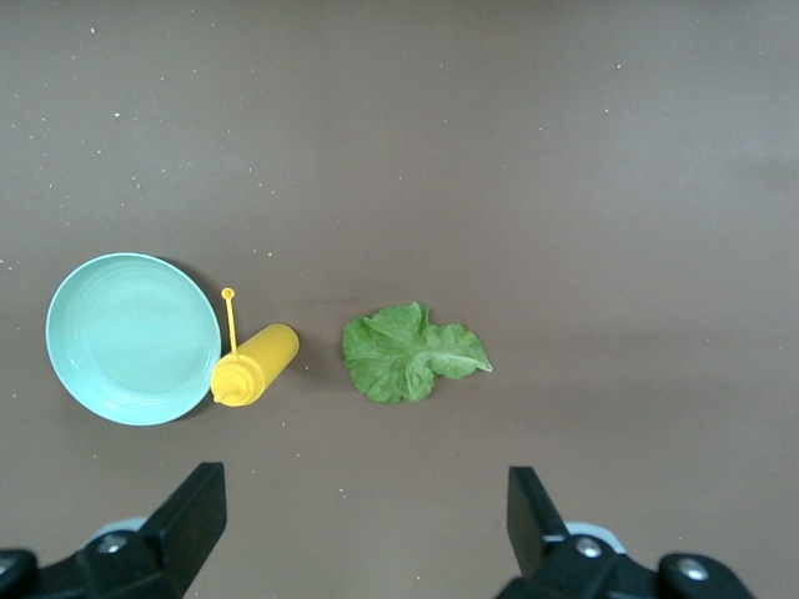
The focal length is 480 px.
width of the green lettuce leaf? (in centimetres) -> 14.3 centimetres
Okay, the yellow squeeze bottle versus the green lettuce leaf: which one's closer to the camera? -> The yellow squeeze bottle
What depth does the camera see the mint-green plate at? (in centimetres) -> 55.6 centimetres
